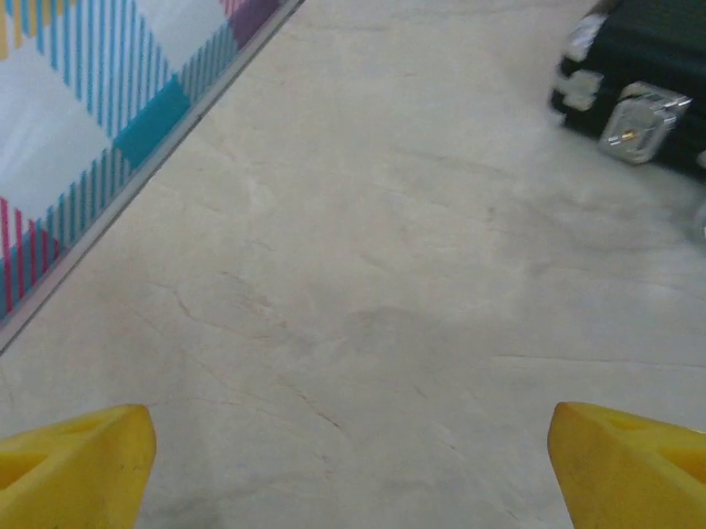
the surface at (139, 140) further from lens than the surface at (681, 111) yep
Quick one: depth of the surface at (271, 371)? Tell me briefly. Looks like 21.7 centimetres.
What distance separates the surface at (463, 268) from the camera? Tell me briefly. Approximately 22.9 centimetres.
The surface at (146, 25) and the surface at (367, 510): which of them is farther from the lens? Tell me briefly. It would be the surface at (146, 25).
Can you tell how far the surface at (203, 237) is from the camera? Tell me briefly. That's 26.8 centimetres.
